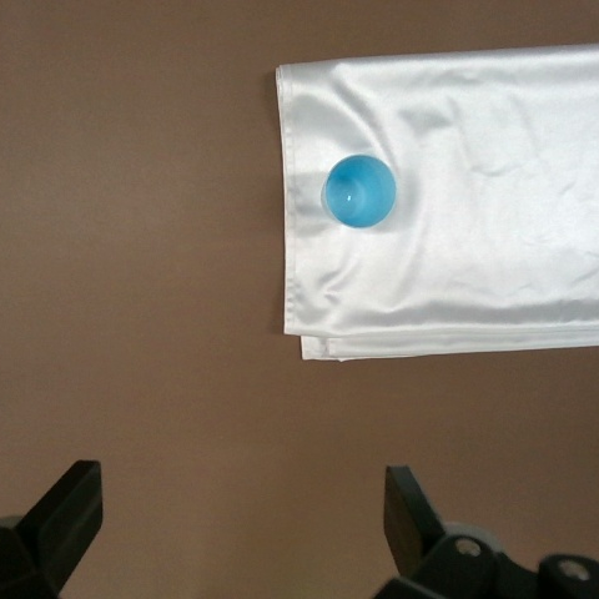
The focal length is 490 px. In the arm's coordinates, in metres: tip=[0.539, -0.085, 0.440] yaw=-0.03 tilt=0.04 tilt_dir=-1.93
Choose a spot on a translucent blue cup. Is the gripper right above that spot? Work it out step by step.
Translucent blue cup: at (361, 184)
Going straight down, the gripper lands at: (271, 310)
Offset right in the image ≈ 0.095 m
Offset up in the image ≈ 0.139 m
Image right, in the arm's axes = (cos(yaw), sin(yaw)) = (cos(-0.03), sin(-0.03)) = (1.000, -0.030)
Image up, in the arm's axes = (-sin(yaw), cos(yaw)) = (0.030, 1.000)
Move = offset right × image right + offset up × image up = 0.095 × (1.000, -0.030) + 0.139 × (0.030, 1.000) = (0.099, 0.136) m
Goal = tip + move = (0.539, -0.085) + (0.099, 0.136) = (0.638, 0.051) m
Length of the move = √(0.099² + 0.136²) = 0.168 m
Lined up (within 0.02 m)? 0.168 ≥ 0.02, so no
